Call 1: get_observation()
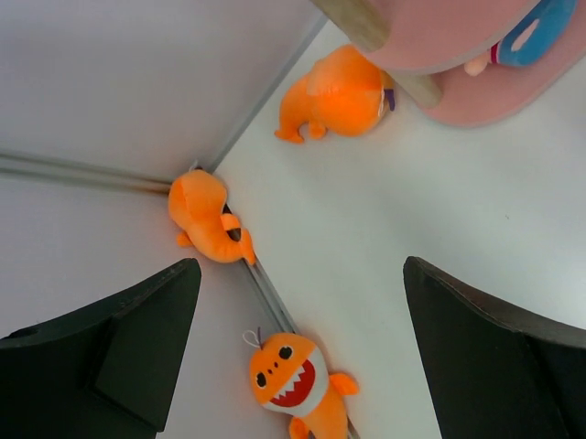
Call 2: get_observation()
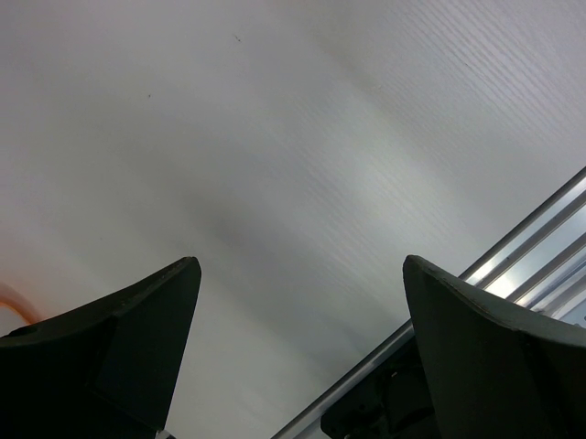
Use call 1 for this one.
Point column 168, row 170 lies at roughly 71 centimetres from the camera.
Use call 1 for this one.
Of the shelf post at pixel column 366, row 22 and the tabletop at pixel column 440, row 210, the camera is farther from the tabletop.
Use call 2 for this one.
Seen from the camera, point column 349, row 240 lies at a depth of 31 centimetres.
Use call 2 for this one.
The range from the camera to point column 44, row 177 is 31 centimetres.
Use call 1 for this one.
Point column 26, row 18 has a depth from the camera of 42 centimetres.
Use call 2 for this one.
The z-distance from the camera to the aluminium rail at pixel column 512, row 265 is 31 centimetres.
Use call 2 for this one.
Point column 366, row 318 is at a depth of 33 centimetres.
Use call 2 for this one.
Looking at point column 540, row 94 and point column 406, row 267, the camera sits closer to point column 406, row 267.
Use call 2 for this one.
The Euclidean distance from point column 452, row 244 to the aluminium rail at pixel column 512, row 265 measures 6 centimetres.
